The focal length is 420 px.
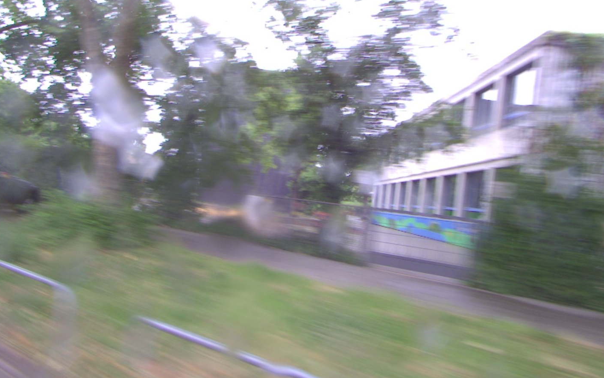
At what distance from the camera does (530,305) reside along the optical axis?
7.00 m

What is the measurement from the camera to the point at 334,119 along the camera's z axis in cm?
1213

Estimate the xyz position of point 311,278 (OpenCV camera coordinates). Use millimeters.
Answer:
(168, 1463, 7091)

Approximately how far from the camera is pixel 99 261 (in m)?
7.17

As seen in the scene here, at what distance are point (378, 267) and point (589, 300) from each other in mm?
4014

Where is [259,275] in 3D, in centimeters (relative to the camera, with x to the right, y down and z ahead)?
(-70, 139, 698)

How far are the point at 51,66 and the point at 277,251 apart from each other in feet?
34.1

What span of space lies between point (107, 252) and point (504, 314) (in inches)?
268

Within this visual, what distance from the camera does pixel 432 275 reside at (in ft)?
29.2

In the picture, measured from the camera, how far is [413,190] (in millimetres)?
28508

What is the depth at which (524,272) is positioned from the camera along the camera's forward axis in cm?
755

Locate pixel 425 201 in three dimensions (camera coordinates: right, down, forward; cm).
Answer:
(759, 73, 2570)

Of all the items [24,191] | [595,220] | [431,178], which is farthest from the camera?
[431,178]

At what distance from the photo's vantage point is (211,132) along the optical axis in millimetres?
15048

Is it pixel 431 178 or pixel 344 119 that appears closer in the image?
pixel 344 119

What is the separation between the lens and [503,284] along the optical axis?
7779 mm

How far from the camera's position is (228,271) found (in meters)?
7.30

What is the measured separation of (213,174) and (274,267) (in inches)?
187

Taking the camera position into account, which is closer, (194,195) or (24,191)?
(24,191)

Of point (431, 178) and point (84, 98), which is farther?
point (431, 178)

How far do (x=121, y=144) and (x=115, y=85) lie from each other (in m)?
1.11

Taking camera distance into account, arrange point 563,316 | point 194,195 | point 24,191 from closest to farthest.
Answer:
point 563,316, point 24,191, point 194,195

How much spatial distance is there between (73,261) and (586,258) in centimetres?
876
